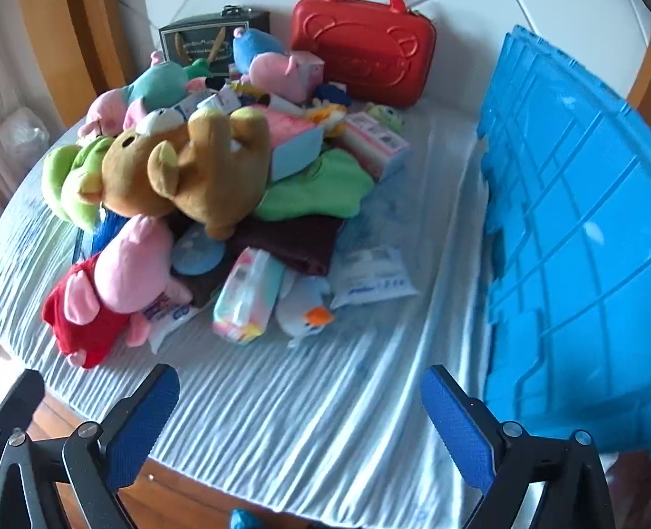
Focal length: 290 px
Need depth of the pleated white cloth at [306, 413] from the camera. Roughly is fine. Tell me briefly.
The pleated white cloth at [306, 413] is at a depth of 26 centimeters.
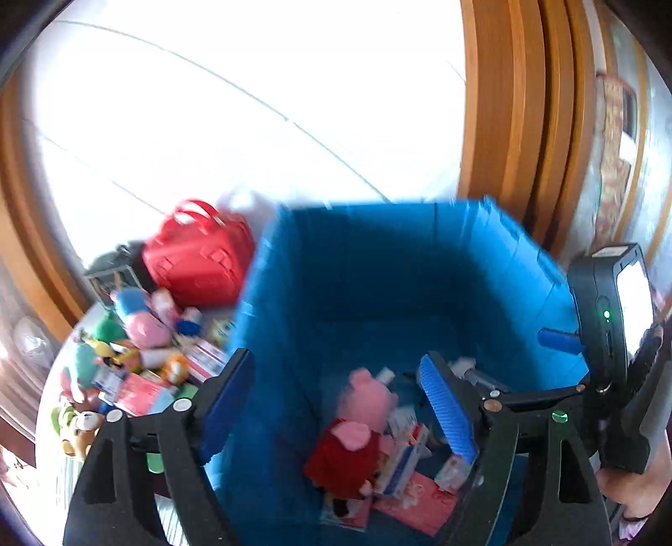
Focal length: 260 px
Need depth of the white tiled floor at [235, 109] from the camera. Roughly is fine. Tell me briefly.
The white tiled floor at [235, 109] is at a depth of 48 centimeters.
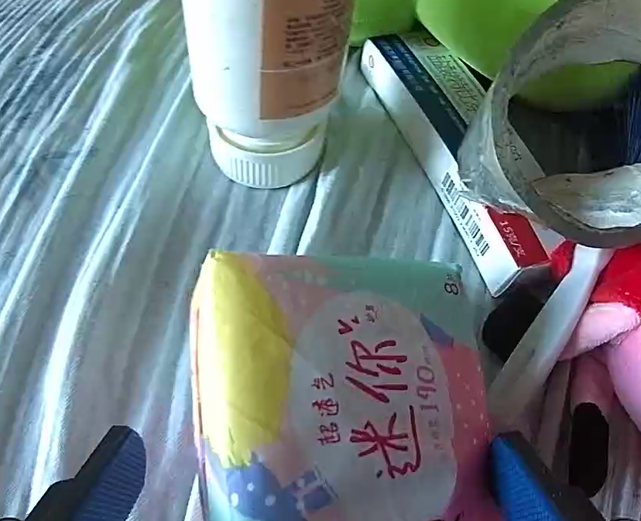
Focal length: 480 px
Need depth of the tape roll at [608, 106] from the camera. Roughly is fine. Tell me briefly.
The tape roll at [608, 106] is at a depth of 18 centimeters.
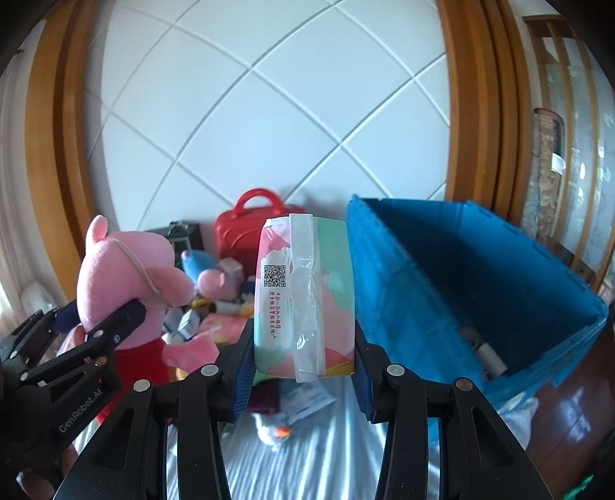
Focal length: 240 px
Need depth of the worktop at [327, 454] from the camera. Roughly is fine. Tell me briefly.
The worktop at [327, 454] is at a depth of 31 centimeters.
